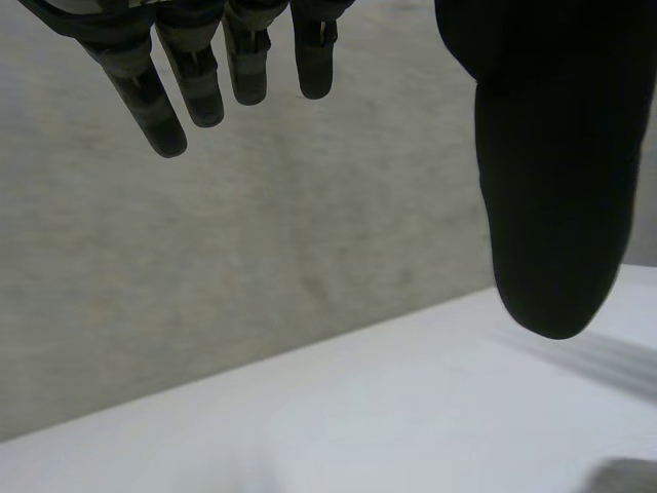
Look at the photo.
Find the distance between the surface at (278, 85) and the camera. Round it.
68 cm
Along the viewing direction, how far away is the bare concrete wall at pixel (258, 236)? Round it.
68 cm
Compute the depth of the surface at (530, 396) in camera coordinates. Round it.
42 cm
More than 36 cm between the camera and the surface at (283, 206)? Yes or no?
yes
